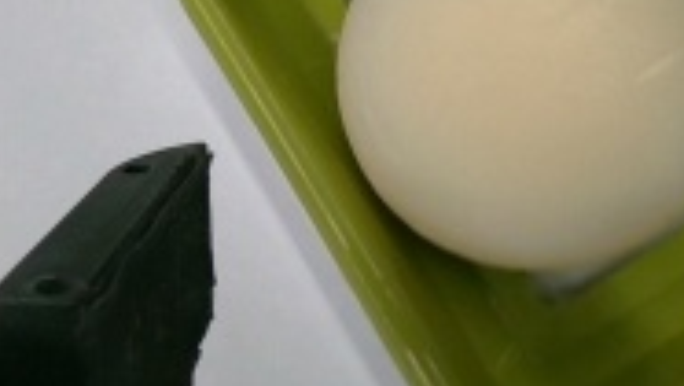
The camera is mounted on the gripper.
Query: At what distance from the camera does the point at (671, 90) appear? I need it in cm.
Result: 12 centimeters
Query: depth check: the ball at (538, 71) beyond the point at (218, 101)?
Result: no
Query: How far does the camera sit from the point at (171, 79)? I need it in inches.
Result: 7 inches
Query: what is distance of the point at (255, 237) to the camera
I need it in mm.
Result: 176 millimeters
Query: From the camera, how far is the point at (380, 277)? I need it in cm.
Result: 14 centimeters
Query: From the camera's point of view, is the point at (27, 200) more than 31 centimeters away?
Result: no
